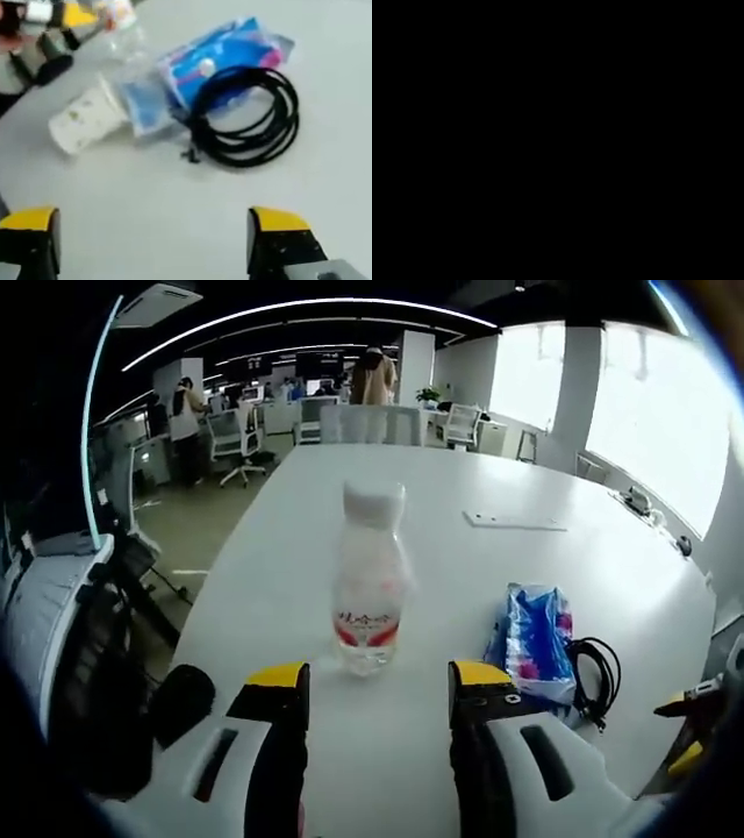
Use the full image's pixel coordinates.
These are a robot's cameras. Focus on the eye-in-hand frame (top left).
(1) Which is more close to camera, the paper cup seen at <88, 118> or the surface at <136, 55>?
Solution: The paper cup seen at <88, 118>
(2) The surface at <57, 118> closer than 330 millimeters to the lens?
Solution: Yep
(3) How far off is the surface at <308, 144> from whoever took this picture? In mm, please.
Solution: 196 millimeters
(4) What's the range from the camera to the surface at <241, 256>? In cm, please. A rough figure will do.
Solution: 16 centimeters
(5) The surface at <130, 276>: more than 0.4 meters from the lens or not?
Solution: Nope
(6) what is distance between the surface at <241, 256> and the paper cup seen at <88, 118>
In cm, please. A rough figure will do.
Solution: 19 centimeters
